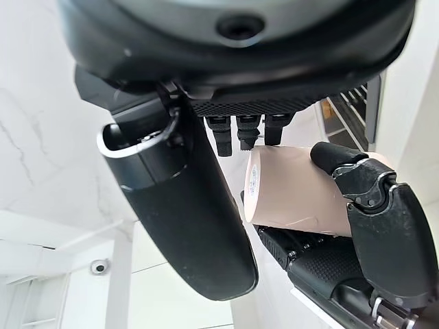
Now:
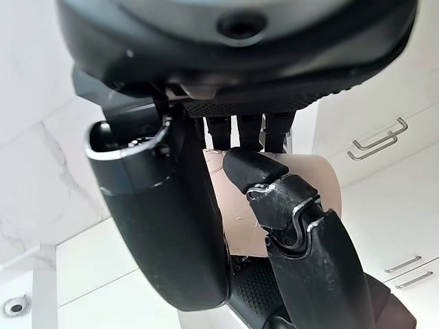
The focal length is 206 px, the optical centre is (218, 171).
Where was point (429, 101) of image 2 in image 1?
out of view
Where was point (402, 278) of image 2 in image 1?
out of view
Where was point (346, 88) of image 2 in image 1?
on the gripper
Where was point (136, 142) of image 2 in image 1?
moved
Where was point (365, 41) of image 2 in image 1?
on the gripper
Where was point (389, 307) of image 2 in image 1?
out of view
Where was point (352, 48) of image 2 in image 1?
on the gripper
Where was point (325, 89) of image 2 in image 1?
on the gripper
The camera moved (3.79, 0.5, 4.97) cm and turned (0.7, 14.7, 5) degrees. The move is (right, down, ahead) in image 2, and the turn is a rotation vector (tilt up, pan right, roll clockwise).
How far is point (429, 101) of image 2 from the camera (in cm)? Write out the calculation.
Same point in image 1: out of view, so can't triangulate
Depth by eye ≈ 53.7 cm
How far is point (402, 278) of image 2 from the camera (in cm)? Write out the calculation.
Same point in image 1: out of view, so can't triangulate
Depth by eye ≈ 63.7 cm
